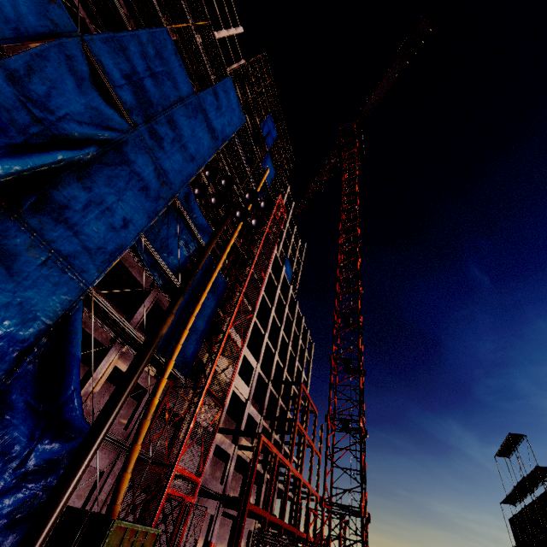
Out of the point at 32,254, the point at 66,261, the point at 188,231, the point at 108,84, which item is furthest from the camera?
the point at 188,231

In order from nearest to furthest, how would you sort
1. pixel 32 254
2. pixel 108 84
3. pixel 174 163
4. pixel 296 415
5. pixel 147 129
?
pixel 32 254
pixel 108 84
pixel 147 129
pixel 174 163
pixel 296 415

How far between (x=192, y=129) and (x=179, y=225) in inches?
285

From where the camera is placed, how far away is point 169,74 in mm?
17609

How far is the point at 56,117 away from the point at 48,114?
0.29 m

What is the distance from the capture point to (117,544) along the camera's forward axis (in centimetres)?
870

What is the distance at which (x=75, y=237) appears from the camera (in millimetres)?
11141

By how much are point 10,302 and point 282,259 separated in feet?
142

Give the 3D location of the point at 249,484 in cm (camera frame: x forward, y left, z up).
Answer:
(1847, 164, -1423)

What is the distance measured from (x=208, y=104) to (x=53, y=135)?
46.2ft

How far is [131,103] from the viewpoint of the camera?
47.5 ft

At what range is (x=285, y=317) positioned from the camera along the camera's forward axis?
140ft

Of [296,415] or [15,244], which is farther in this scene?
[296,415]

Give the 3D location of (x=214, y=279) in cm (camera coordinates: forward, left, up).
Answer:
(2017, 438, -47)

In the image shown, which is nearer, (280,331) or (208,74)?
(208,74)

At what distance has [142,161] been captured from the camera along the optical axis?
1480 cm

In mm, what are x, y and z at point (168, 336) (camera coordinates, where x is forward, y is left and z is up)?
(15445, 5913, -3548)

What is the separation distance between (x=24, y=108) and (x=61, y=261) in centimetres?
546

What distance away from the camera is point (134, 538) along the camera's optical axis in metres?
9.41

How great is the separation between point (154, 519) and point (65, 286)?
35.6 ft

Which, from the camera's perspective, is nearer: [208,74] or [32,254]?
[32,254]

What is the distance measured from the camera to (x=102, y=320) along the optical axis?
521 inches

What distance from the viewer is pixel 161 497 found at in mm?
12695
